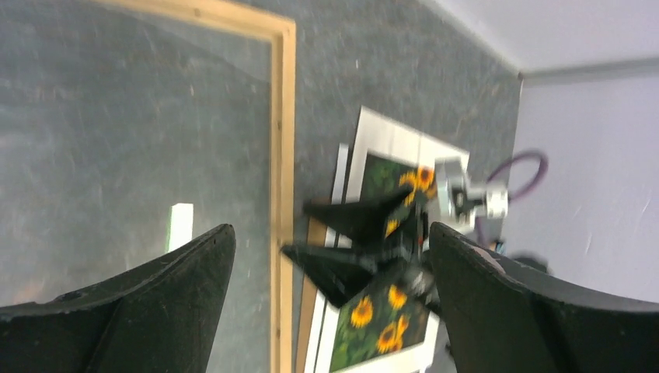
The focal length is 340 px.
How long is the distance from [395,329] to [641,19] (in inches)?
24.42

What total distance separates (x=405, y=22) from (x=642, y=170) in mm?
571

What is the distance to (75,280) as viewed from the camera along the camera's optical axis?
0.248 m

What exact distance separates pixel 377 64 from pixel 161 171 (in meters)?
0.295

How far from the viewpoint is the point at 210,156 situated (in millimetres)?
305

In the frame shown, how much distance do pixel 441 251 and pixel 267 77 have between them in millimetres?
267

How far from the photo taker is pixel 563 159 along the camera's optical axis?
745 mm

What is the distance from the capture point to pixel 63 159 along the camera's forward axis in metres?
0.234

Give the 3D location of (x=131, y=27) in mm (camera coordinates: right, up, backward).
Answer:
(-154, 121, -251)

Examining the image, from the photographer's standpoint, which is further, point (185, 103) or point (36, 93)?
point (185, 103)

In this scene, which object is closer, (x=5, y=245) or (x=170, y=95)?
(x=5, y=245)

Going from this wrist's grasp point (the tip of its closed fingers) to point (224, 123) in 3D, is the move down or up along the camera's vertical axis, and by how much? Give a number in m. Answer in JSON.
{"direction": "up", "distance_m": 0.077}

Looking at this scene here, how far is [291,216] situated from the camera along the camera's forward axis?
365 millimetres

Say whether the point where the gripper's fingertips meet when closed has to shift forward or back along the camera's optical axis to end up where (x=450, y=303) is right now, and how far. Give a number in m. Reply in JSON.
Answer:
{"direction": "back", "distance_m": 0.030}

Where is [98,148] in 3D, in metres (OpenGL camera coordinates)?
(-0.176, 0.029, -0.247)

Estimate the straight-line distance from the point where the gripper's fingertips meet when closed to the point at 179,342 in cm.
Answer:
7.3

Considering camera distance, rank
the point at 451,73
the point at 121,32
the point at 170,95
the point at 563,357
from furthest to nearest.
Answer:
the point at 451,73
the point at 170,95
the point at 121,32
the point at 563,357

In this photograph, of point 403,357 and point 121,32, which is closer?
point 121,32

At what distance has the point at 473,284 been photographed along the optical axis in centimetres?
10.0

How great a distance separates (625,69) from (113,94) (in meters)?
0.872

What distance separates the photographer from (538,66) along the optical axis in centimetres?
74.6

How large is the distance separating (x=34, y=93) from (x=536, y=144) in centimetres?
88.0

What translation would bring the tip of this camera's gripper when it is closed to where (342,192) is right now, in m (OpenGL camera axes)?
(0.011, 0.013, -0.273)

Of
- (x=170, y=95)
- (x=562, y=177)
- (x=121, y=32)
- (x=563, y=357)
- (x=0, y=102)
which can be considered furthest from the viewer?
(x=562, y=177)

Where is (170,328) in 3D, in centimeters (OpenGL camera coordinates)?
(-4.4, -3.8, -9.0)

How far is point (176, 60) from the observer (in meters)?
0.275

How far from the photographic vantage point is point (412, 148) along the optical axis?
1.676 ft
